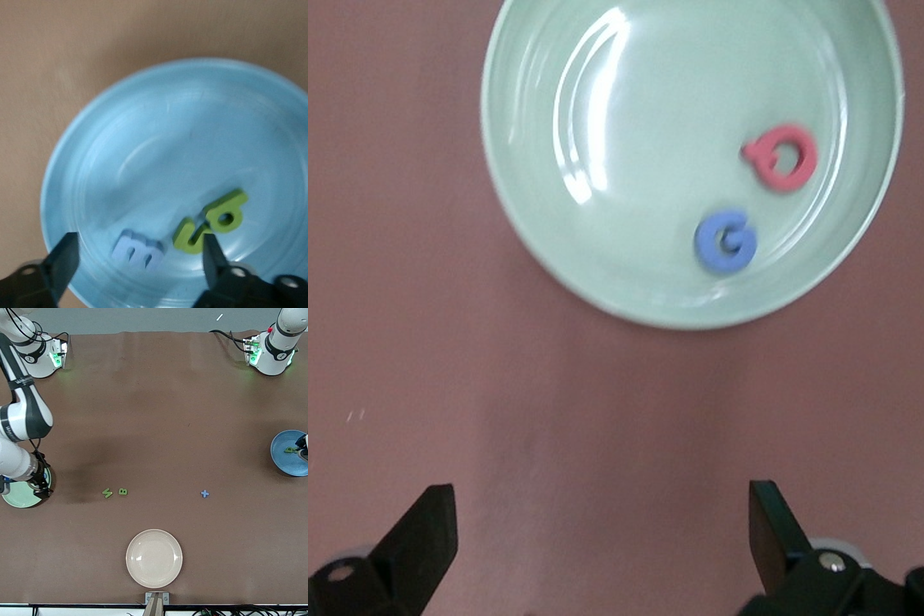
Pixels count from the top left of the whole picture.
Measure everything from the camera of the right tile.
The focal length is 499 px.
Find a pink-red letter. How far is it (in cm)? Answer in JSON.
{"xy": [783, 157], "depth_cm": 25.6}
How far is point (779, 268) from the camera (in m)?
0.257
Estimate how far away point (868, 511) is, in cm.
29.9
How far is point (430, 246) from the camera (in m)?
0.257
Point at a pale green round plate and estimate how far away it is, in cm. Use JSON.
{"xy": [692, 165], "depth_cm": 25.6}
